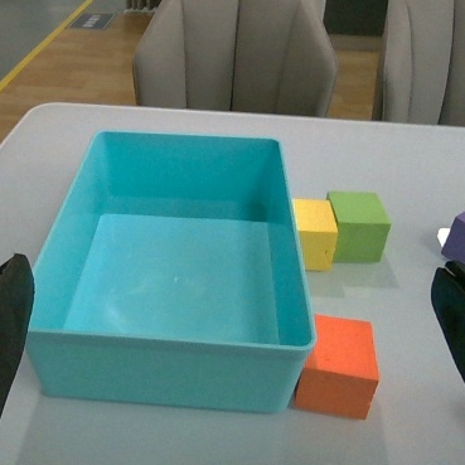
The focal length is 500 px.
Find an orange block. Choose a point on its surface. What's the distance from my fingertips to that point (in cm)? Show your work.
Where the fingertips would meet: at (227, 275), depth ≈ 10.2 cm
Orange block: at (339, 377), depth ≈ 40.9 cm
Forward = object depth - fingertip depth = 40.9 - 10.2 = 30.7 cm
Right of the fingertips ≈ 11.9 cm
Down from the fingertips ≈ 14.9 cm
Straight-line distance = √(forward² + right² + down²) = √(30.7² + 11.9² + 14.9²) = 36.1 cm
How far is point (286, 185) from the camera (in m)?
0.557
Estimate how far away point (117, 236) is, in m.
0.644
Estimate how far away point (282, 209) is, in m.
0.563
